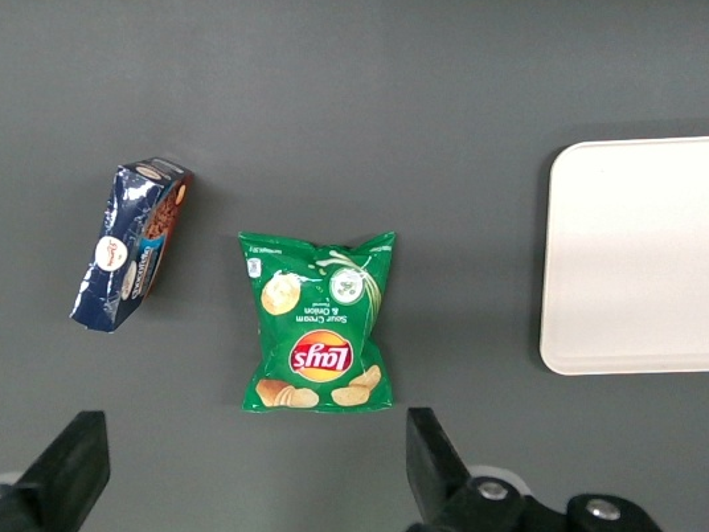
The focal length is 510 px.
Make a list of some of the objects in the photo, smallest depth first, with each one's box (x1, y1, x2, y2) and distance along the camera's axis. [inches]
1. dark blue snack box: [70, 157, 193, 332]; 17.7 in
2. green chip bag: [239, 232, 396, 413]; 20.3 in

